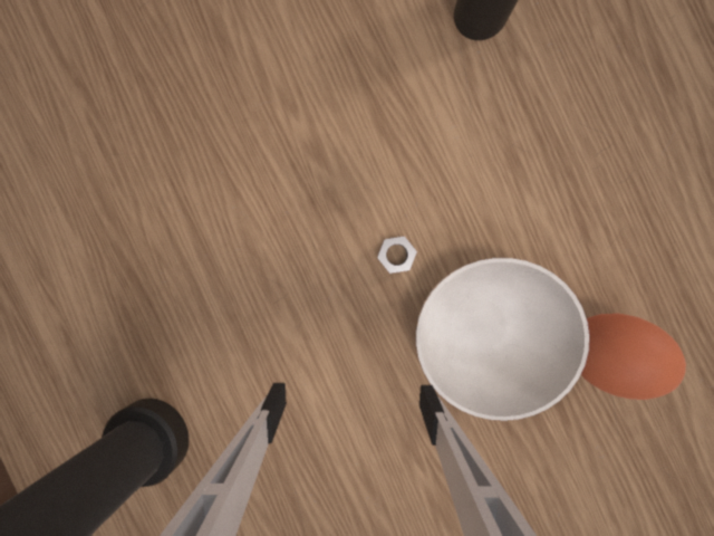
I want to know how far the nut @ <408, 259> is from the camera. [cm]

Approx. 23.7 centimetres

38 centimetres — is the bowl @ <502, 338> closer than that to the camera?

Yes

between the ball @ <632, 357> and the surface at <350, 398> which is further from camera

The surface at <350, 398>

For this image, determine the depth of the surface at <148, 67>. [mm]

Approx. 269 millimetres

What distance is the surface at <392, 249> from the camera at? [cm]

Approx. 25.5 centimetres

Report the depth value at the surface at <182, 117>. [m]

Approx. 0.268 metres

